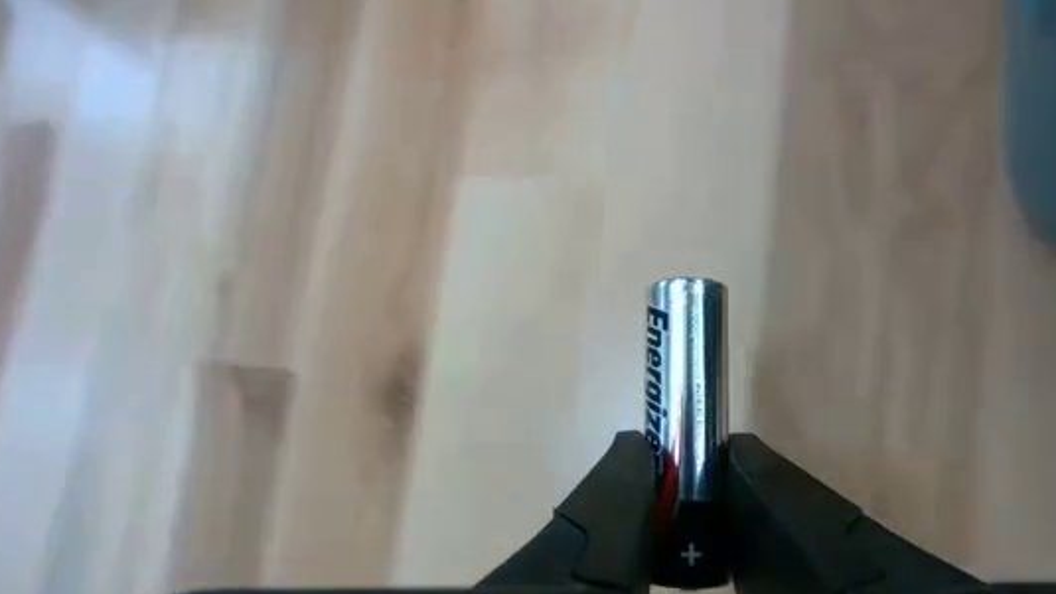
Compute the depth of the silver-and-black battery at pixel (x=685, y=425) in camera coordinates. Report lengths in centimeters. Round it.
It's about 10 cm away.

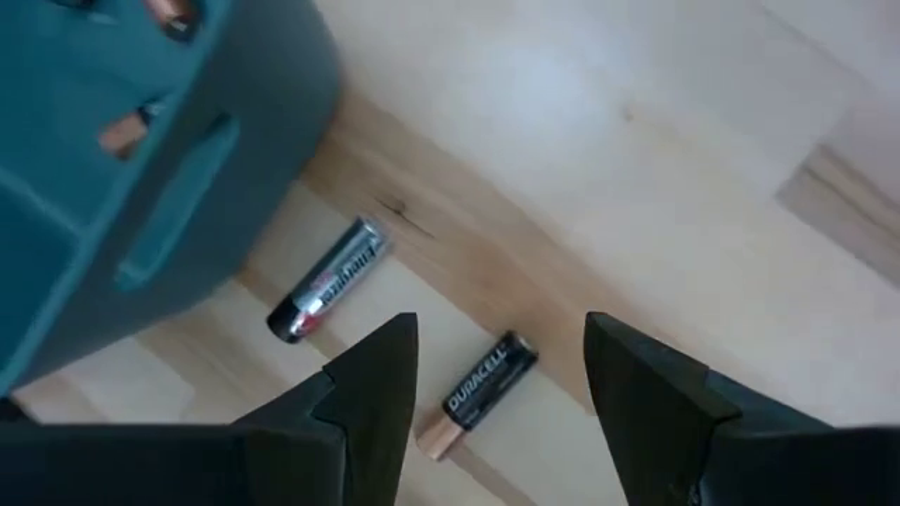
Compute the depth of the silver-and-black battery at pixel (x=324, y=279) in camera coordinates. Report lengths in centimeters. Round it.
It's about 16 cm away.

